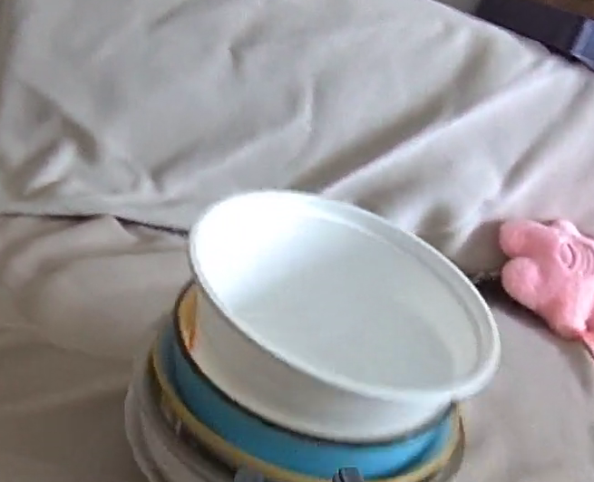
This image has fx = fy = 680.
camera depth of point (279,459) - 25.8 cm.
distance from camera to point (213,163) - 66.0 cm.
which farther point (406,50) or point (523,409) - Point (406,50).
